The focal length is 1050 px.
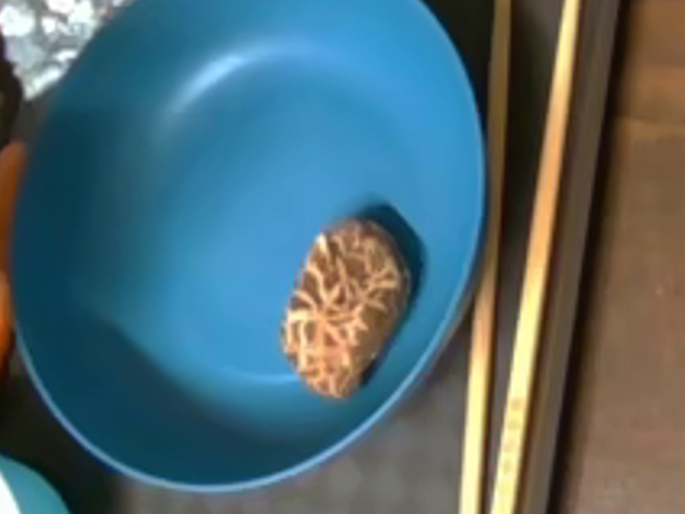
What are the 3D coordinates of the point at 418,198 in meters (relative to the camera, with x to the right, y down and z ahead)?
(0.028, -0.021, 0.392)

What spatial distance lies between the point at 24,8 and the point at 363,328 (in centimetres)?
23.9

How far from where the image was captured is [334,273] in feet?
1.240

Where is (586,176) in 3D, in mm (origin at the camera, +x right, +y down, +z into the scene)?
(84, -28, 366)

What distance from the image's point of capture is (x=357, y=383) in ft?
1.240

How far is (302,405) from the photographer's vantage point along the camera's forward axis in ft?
1.302

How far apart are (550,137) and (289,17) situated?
11.5 centimetres

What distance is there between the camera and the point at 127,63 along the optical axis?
0.430 metres

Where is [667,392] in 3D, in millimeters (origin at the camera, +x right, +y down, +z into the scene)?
(106, 44, 344)

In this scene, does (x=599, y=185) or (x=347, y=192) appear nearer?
(x=599, y=185)

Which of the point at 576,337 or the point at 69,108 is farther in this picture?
the point at 69,108

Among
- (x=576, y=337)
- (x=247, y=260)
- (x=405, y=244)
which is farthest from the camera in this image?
(x=247, y=260)

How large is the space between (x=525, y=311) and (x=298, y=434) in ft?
0.309

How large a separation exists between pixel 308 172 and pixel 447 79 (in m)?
0.080

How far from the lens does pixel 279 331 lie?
1.351 feet

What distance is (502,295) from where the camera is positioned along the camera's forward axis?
372 millimetres

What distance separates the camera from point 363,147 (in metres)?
0.408

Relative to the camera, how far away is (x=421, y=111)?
38.8 centimetres

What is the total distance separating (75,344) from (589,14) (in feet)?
0.768

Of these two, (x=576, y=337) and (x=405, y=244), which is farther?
(x=405, y=244)

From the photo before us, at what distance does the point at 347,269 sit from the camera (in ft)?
1.237

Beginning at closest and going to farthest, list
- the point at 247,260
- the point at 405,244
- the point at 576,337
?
the point at 576,337 < the point at 405,244 < the point at 247,260

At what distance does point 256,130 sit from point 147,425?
0.418ft
